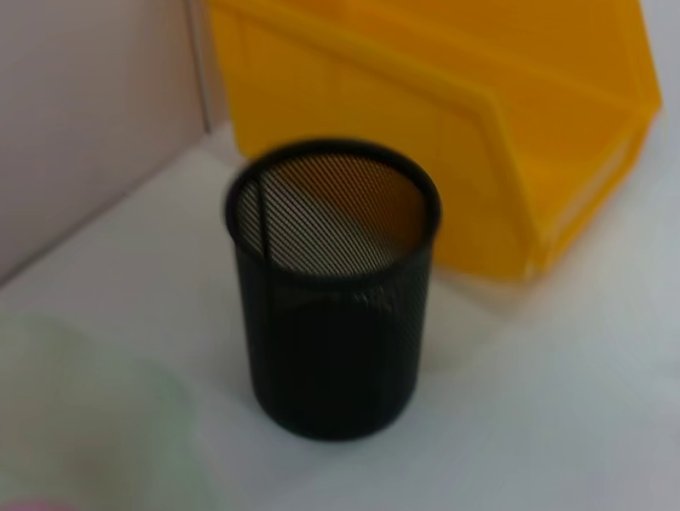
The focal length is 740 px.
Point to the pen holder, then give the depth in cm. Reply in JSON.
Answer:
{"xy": [329, 291], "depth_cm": 25.2}

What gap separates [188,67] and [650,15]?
37.4 cm

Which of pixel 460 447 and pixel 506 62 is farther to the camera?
pixel 506 62

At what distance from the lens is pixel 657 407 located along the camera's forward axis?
1.096 feet

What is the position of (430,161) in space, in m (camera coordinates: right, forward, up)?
(0.042, 0.347, 0.044)

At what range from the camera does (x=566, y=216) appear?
0.34 meters

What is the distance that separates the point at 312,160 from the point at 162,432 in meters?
0.12

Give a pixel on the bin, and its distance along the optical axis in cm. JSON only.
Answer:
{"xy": [451, 109], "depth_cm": 31.6}

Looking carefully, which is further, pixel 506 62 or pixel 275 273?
pixel 506 62

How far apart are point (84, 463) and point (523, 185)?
8.35 inches

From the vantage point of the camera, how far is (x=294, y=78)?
0.37 meters

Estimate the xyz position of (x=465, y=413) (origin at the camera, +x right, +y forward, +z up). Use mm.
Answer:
(56, 332, -71)

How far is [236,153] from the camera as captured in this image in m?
0.47

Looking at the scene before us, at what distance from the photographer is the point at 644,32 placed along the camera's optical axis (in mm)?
381

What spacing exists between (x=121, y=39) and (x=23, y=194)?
0.313 feet

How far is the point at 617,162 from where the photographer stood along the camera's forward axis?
387mm

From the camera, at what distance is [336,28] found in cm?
33.2

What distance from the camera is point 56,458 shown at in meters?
0.30

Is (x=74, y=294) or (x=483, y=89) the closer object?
(x=483, y=89)

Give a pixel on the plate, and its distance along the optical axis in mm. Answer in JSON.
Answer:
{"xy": [75, 413], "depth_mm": 296}
